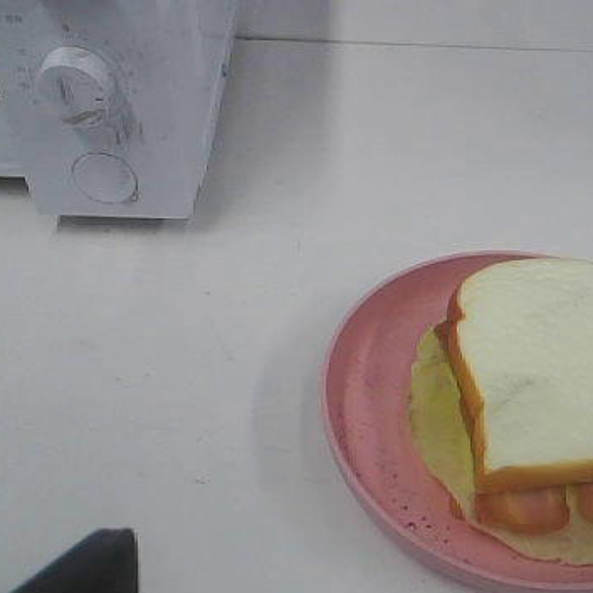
For the TCP to aim directly at the microwave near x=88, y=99, the required in-plane correction is 14.4 cm to the left and 4.8 cm up.
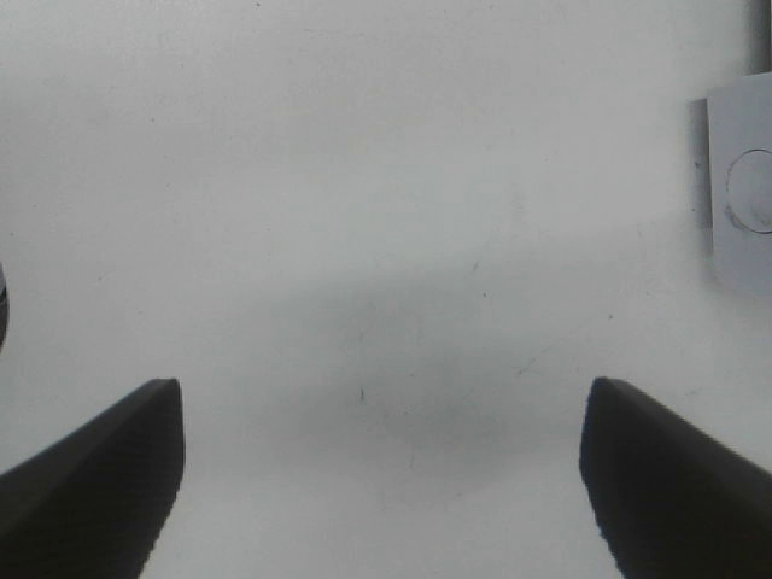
For the TCP to aim directly at the small round button, the required in-plane correction is 15.9 cm to the right and 1.3 cm up.
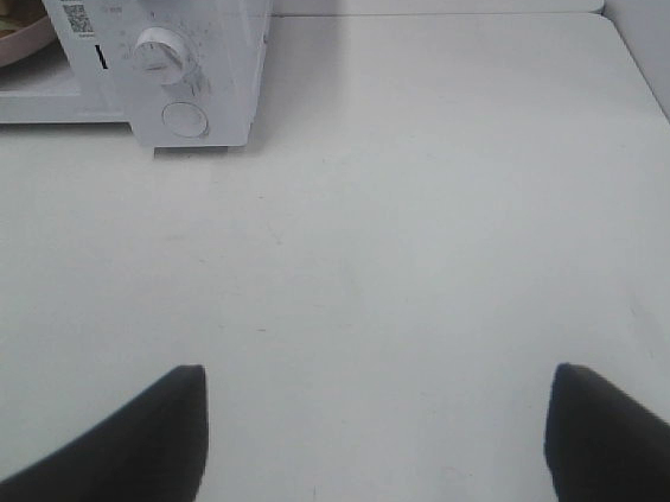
For the TCP to aim directly at the small round button near x=185, y=119, the required in-plane correction is 15.1 cm to the left and 0.1 cm up.
